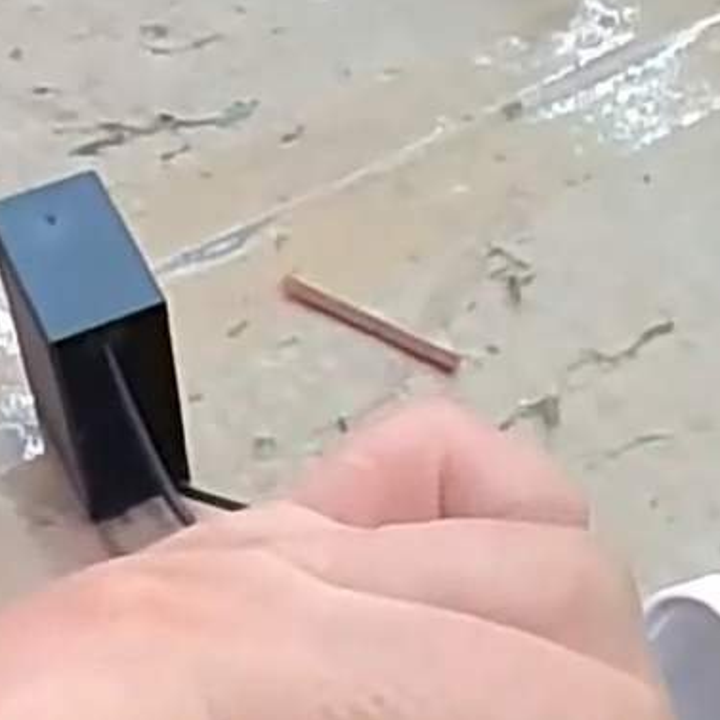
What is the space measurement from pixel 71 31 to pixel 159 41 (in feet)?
0.062

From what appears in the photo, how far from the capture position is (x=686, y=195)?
27.5 centimetres

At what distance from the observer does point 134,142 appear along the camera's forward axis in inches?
10.92

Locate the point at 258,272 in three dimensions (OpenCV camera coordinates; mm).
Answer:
(-19, -17, 260)

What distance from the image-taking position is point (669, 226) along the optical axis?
0.270m

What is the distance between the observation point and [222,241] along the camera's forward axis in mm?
264

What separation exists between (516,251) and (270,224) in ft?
0.157

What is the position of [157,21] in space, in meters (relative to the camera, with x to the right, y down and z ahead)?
(-0.044, -0.074, 0.299)

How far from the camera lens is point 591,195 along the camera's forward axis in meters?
0.275

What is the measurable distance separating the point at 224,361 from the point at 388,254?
0.038 meters

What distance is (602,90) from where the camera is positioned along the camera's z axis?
288 millimetres

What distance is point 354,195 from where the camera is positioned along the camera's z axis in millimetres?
273

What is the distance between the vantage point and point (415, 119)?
28.4cm

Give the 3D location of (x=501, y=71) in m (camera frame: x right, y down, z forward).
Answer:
(0.030, -0.061, 0.290)

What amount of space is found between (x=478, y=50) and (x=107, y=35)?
80mm

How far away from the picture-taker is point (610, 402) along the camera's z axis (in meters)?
0.245

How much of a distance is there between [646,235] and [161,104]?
0.102m
